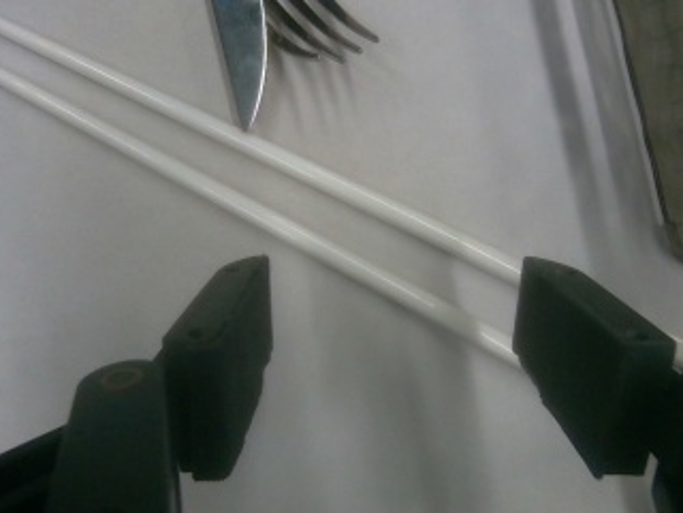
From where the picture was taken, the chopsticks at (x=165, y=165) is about 13.3 cm away.
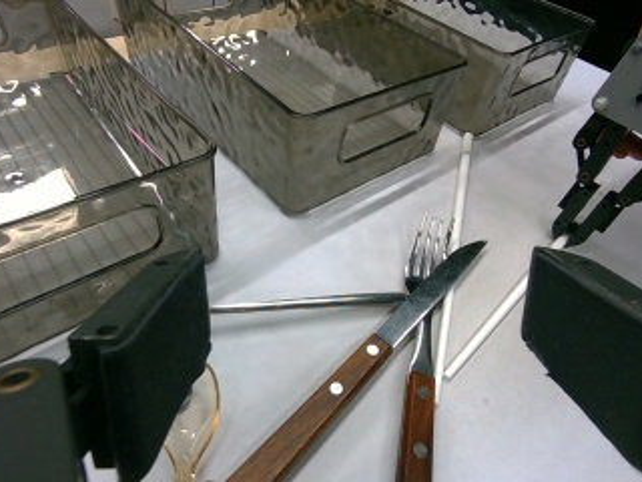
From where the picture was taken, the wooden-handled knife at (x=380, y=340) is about 22.0 cm away.
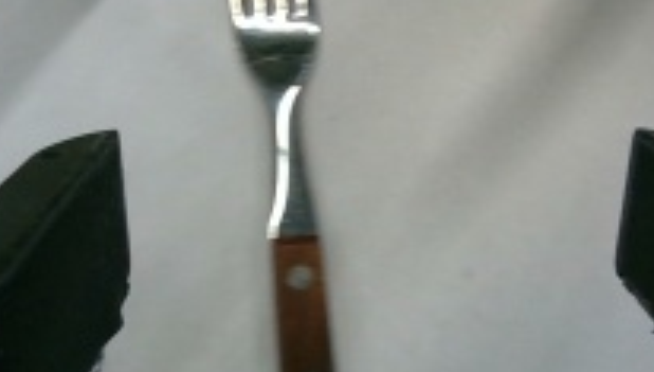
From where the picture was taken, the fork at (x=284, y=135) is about 19.3 cm away.
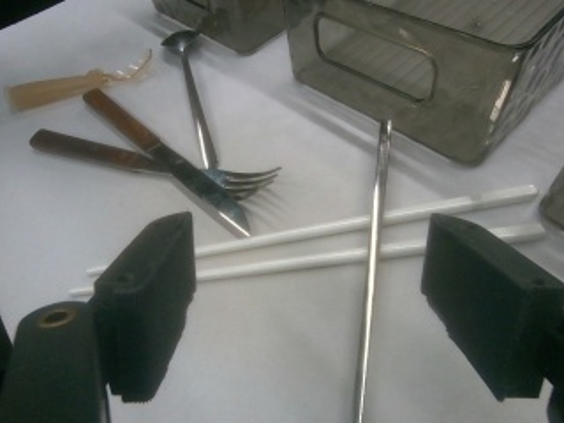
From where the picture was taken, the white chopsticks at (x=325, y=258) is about 19.7 cm away.
